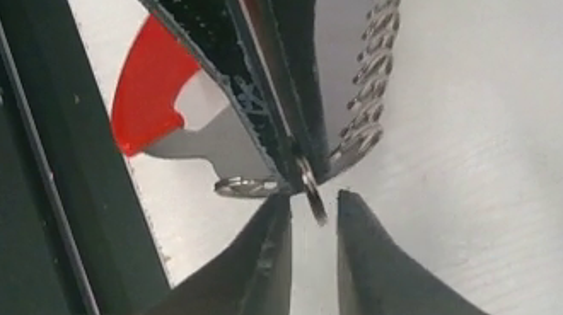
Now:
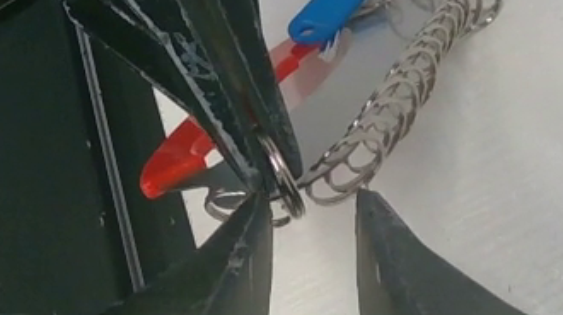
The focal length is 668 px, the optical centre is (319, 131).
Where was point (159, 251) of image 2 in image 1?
[70, 132]
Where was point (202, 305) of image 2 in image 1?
on the gripper
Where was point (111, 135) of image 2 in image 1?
[1, 3]
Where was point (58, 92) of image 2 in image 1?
out of view
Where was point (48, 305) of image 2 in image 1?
out of view
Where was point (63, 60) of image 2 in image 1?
out of view
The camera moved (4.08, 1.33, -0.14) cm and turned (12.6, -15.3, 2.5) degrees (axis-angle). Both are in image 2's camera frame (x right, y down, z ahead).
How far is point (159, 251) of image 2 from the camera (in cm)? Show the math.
In image 1: (70, 132)
Lens distortion: small
With the camera's turn undone = (70, 132) rotated by (-12.6, 15.3, -2.5) degrees = (259, 284)
Shift in x = 259 - 159 = 100 px
Pixels from centre = 259 - 319 = -60 px
Depth = (focal length × move right - pixels from centre × move ahead) / shift = (668 × 4.08 - (-60) × (-0.14)) / 100 = (2725.44 - 8.4) / 100 = 2717.04 / 100 = 27.2 cm
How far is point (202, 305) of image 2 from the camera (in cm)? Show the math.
In image 1: it moves with the camera, so can't triangulate
Estimated depth ≈ 8.5 cm
